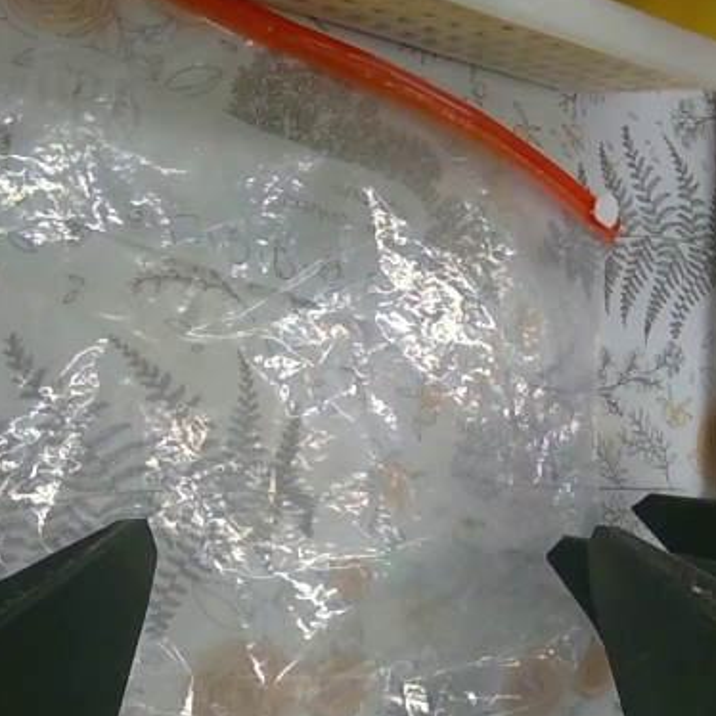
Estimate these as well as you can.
As viewed by the camera, the gripper fingers sit, relative to the zipper at (410,92), on the left.
Horizontally, the gripper falls on this side of the bag at (295,408) in the photo: right
the on-screen vertical direction for getting the zipper at (410,92) to the bag at (295,408) is down
